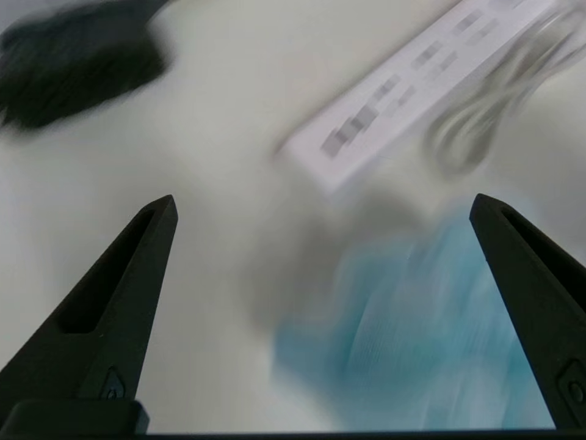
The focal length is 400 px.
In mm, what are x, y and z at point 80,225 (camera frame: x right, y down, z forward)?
(-161, 4, 300)

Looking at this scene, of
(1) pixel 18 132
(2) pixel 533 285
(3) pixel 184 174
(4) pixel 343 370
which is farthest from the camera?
(1) pixel 18 132

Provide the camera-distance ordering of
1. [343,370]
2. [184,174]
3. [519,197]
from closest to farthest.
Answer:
[343,370] → [519,197] → [184,174]

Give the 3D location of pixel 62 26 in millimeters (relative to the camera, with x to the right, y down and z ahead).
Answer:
(-188, -158, 324)

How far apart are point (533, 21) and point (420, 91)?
0.112 metres

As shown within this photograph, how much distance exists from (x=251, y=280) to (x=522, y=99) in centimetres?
23.9

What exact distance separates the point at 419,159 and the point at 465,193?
40mm

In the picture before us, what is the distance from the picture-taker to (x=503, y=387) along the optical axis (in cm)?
22.4

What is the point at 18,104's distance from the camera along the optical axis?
12.29 inches

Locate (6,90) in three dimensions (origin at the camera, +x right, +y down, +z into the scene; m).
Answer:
(-0.220, -0.099, 0.304)

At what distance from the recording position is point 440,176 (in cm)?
27.6

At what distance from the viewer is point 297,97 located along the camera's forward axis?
318mm

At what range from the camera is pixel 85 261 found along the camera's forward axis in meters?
0.288

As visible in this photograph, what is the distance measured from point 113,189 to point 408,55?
244 mm

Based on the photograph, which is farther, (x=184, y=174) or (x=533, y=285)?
(x=184, y=174)

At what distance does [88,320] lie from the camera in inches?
3.21

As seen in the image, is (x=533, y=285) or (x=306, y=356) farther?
(x=306, y=356)

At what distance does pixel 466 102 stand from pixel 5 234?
14.29 inches

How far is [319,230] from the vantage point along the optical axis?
0.898 feet

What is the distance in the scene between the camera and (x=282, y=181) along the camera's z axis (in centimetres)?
29.2

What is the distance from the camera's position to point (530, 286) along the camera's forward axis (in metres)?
0.091

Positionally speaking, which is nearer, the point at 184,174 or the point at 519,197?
the point at 519,197

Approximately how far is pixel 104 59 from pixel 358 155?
0.215 m
